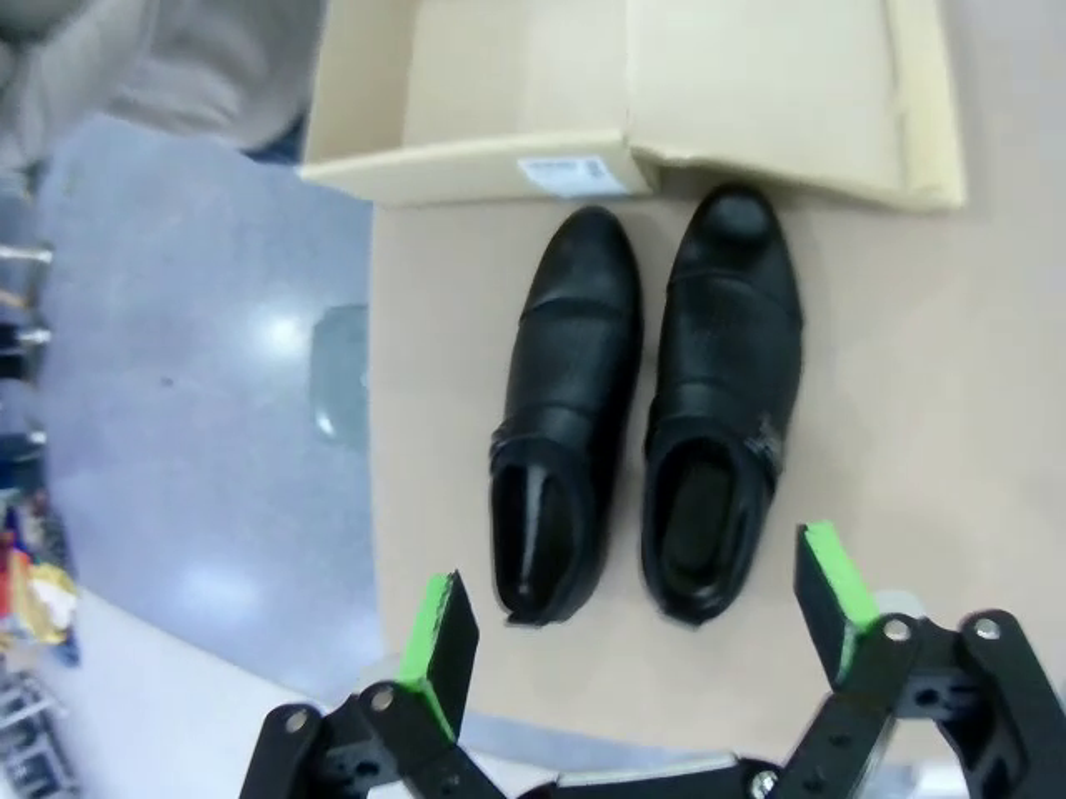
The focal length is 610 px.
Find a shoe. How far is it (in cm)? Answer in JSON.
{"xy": [575, 358], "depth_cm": 36.2}
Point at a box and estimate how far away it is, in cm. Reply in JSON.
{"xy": [450, 100], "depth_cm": 43.4}
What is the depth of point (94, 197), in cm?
195.0
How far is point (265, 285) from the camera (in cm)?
163.4
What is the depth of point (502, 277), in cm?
43.8
